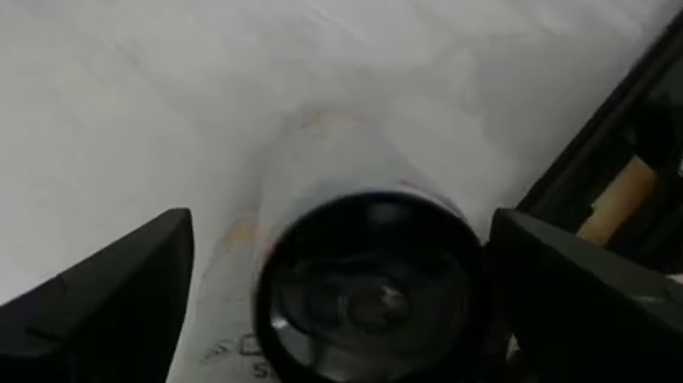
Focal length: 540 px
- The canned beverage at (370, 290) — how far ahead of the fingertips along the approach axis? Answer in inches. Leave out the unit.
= 0.2
